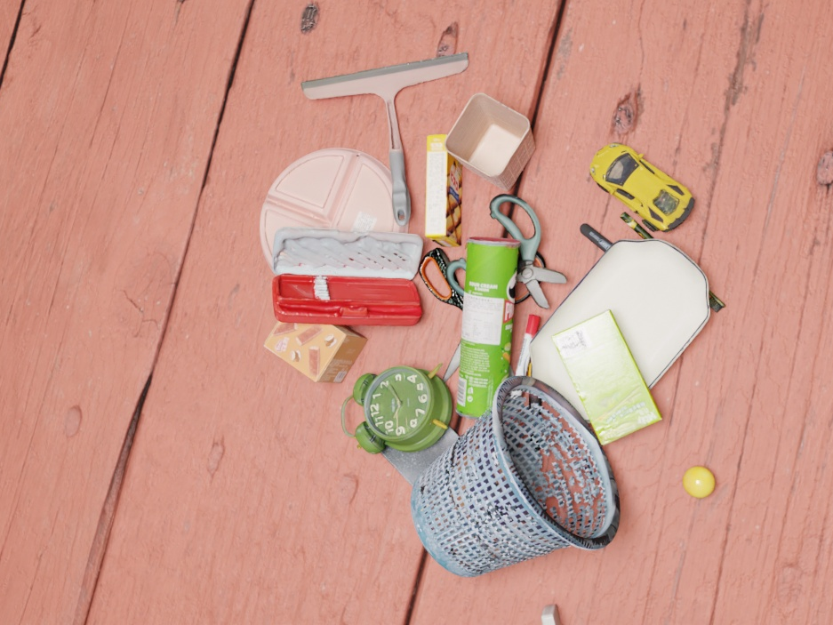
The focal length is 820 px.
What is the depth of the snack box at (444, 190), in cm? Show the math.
Endpoints: (444, 134), (443, 246)
Real size ≈ 15.5 cm
Size in pixels = sqrt((444 - 443)^2 + (246 - 134)^2) = 112 px
Distance from the camera = focal length * real size / size in pixels = 820 * 15.5 / 112 = 113.5 cm
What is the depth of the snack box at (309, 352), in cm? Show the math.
Endpoints: (264, 343), (366, 343)
Real size ≈ 14.2 cm
Size in pixels = 366 - 264 = 102 px
Distance from the camera = focal length * real size / size in pixels = 820 * 14.2 / 102 = 114.2 cm
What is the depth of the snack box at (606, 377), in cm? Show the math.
Endpoints: (581, 322), (631, 433)
Real size ≈ 15.7 cm
Size in pixels = sqrt((631 - 581)^2 + (433 - 322)^2) = 122 px
Distance from the camera = focal length * real size / size in pixels = 820 * 15.7 / 122 = 105.5 cm
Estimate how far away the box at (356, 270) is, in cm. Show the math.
Endpoints: (271, 268), (416, 274)
Real size ≈ 19.3 cm
Size in pixels = sqrt((416 - 271)^2 + (274 - 268)^2) = 145 px
Distance from the camera = focal length * real size / size in pixels = 820 * 19.3 / 145 = 109.1 cm
